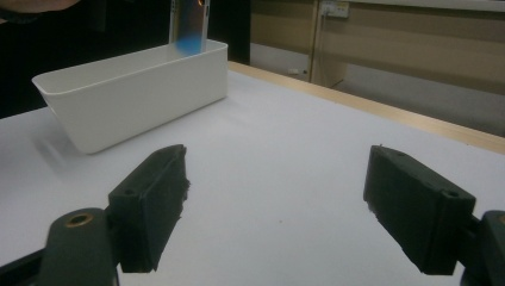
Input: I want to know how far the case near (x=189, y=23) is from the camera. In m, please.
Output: ~0.428 m
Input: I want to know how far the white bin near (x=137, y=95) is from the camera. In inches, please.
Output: ~14.1 in
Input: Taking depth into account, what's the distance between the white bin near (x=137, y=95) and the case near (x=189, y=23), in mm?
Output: ~161 mm
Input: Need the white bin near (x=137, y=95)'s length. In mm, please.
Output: ~259 mm
